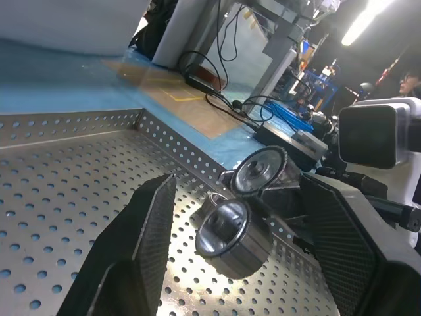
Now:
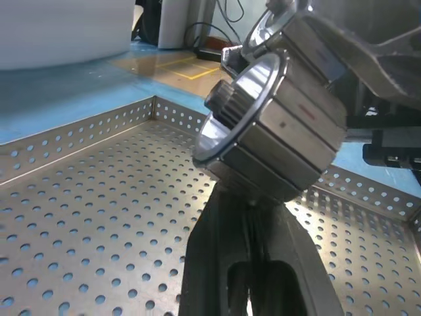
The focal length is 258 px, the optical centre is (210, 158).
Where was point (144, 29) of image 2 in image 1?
[143, 40]
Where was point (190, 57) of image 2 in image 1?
[179, 80]
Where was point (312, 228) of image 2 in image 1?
hidden
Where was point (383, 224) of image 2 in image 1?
[315, 275]
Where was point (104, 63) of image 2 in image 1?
[97, 60]
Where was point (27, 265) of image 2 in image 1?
out of view
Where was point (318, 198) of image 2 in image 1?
hidden
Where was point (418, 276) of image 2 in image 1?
out of view
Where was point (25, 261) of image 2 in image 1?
out of view
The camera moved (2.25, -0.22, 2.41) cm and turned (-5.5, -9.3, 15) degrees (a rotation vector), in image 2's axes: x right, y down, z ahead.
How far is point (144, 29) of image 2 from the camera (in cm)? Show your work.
Same point in image 1: (143, 40)
Lens distortion: small
Without the rotation = (143, 40) rotated by (5.5, 9.3, -15) degrees = (152, 31)
Parallax in x = 152 - 144 = 8 px, too small to triangulate
Estimated depth: about 88.0 cm
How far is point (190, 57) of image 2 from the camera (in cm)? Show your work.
Same point in image 1: (179, 80)
Lens distortion: small
Without the rotation = (179, 80) rotated by (5.5, 9.3, -15) degrees = (197, 59)
Parallax in x = 197 - 190 = 7 px, too small to triangulate
Estimated depth: about 89.7 cm
